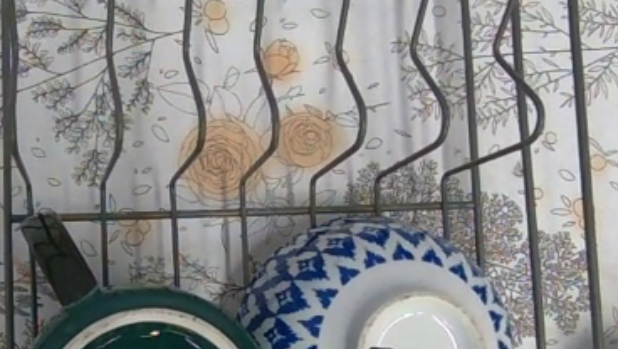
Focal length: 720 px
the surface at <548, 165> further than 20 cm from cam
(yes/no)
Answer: yes
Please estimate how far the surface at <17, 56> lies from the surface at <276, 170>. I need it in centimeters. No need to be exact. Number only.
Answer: 13
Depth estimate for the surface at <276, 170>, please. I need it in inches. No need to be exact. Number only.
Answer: 14
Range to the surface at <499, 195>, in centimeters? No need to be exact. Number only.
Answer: 37
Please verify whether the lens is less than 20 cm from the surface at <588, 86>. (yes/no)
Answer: no
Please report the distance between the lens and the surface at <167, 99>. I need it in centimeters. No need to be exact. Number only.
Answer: 34
